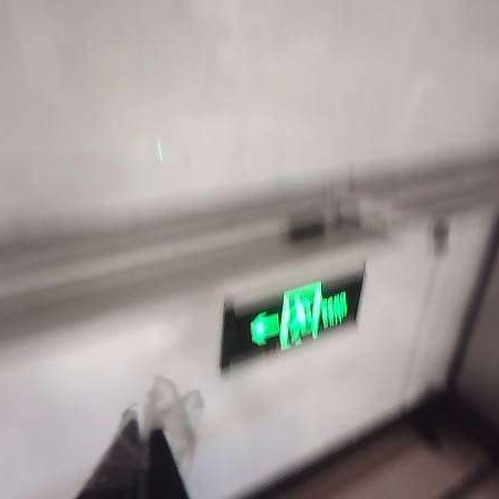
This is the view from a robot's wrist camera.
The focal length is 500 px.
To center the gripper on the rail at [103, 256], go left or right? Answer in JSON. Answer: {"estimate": "left"}
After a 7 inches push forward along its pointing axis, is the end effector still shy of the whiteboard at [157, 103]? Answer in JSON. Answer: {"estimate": true}
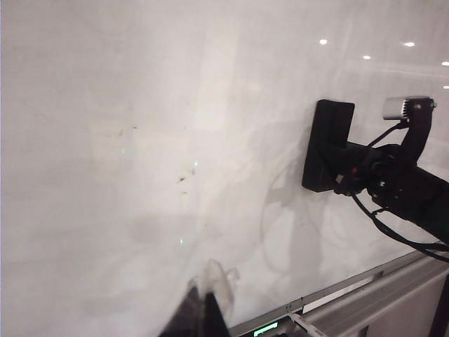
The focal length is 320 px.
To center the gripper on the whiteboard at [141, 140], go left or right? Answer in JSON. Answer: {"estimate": "left"}
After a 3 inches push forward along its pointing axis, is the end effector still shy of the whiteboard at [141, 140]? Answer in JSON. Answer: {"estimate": true}
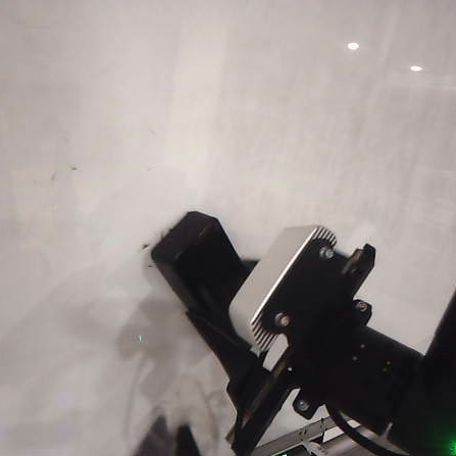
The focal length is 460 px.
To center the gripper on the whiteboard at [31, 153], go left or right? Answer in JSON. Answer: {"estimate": "left"}
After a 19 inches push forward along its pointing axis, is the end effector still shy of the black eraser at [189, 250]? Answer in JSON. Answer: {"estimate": false}
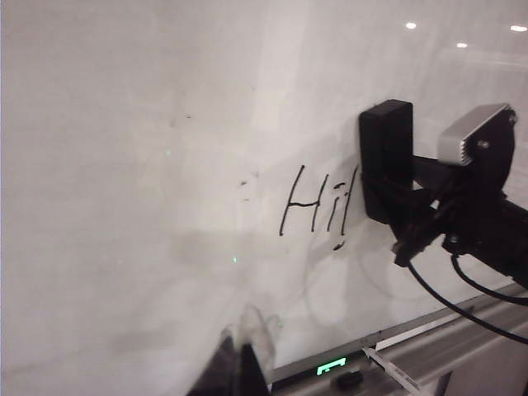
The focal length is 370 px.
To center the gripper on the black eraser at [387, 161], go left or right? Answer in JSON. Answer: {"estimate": "right"}
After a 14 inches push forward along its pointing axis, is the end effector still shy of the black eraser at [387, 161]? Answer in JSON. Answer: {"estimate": false}
